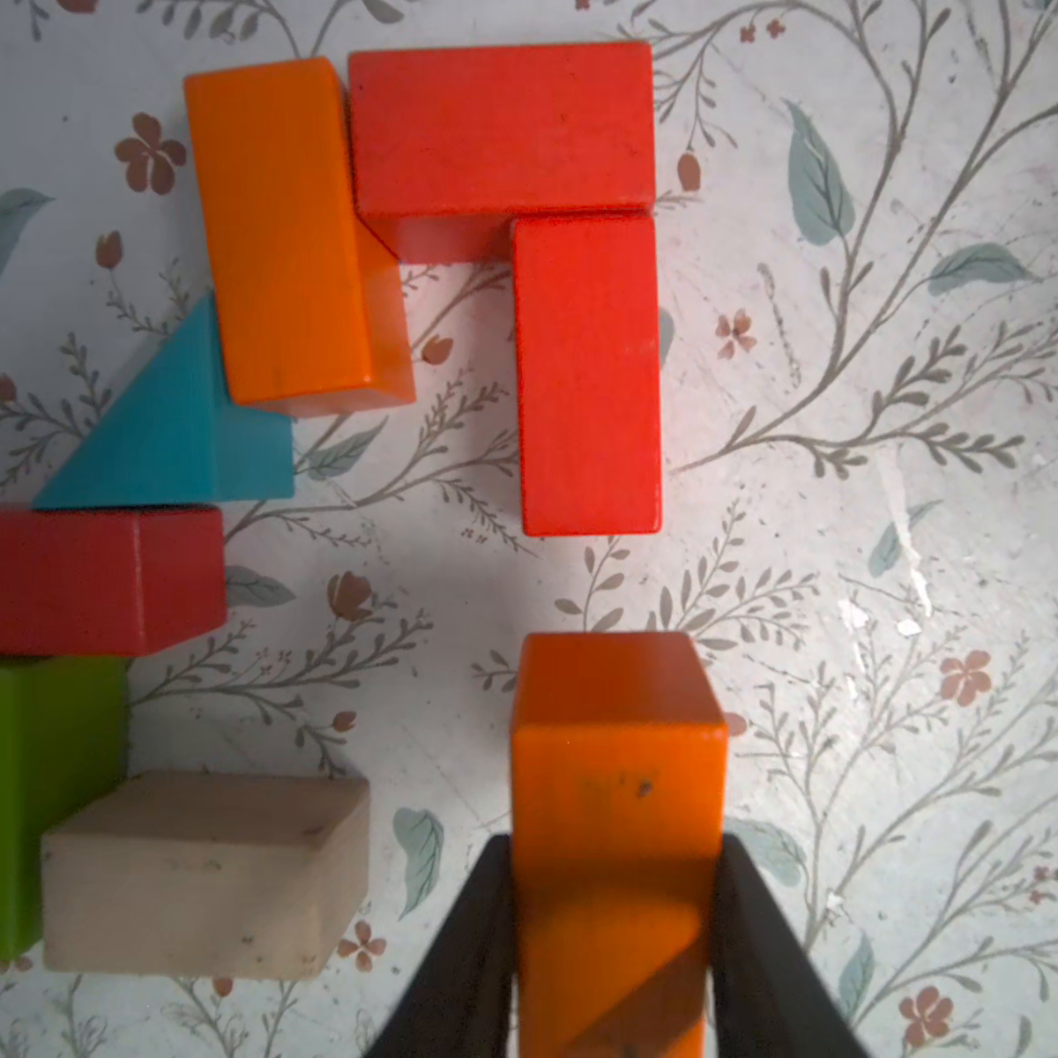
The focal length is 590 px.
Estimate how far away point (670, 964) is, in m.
0.087
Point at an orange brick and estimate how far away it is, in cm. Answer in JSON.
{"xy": [281, 231], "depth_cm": 11.7}
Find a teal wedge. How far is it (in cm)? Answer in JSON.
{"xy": [167, 438], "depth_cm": 11.9}
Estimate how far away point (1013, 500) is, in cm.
15.1
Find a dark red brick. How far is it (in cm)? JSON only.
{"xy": [30, 579], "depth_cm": 12.1}
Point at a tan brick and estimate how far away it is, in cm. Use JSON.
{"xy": [202, 870], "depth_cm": 12.6}
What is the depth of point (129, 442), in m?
0.119
